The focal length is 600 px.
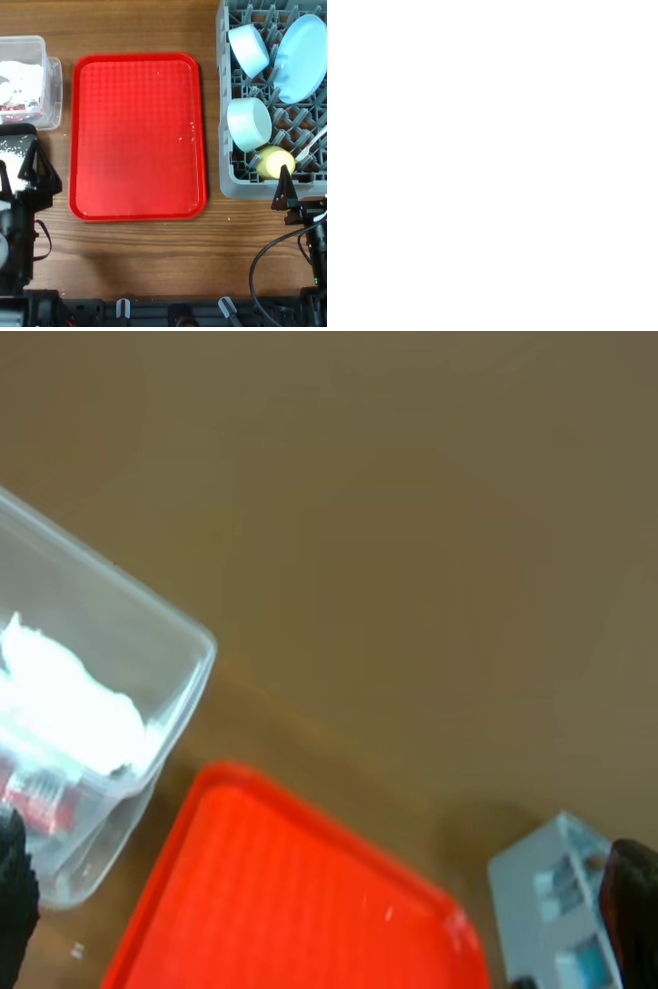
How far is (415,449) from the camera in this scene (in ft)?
1.740

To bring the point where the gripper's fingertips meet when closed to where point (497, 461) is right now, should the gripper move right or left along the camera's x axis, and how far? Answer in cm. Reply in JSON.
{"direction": "right", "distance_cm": 15.2}

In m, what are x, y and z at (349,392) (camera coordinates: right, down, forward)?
(0.018, -0.233, 0.515)

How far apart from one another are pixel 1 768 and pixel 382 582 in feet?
1.222

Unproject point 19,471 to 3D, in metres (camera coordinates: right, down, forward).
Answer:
(-0.304, -0.186, 0.574)

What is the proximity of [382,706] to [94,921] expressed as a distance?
0.379 m

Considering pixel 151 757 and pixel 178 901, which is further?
pixel 178 901

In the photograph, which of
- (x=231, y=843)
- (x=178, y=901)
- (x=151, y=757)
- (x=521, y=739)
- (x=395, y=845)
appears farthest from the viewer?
(x=521, y=739)

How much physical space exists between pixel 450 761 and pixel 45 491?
513mm

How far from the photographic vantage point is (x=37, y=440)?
0.559m

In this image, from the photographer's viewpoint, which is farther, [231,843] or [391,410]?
[391,410]

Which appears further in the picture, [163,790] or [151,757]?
[163,790]

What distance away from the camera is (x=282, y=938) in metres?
0.410

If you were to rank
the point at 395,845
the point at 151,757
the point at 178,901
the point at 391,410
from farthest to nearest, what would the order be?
1. the point at 395,845
2. the point at 391,410
3. the point at 178,901
4. the point at 151,757

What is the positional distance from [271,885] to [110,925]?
0.425 feet

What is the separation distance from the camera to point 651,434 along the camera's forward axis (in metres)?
0.506

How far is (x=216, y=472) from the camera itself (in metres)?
0.557

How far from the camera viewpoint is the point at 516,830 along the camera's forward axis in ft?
2.297

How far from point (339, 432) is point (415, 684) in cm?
26.5

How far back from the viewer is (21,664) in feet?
1.348

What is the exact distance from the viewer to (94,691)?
44.0cm

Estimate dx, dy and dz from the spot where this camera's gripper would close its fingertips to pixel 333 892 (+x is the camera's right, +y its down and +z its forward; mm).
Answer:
(6, 153, 380)

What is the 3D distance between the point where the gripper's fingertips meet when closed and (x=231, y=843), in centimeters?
37.5

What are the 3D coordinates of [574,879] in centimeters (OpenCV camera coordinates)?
(22.8, 20.5, 55.1)

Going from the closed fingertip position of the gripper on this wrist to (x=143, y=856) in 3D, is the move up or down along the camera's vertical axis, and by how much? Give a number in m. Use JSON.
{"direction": "down", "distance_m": 0.098}

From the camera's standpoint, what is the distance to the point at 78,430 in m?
0.551

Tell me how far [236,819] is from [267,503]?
0.292 m
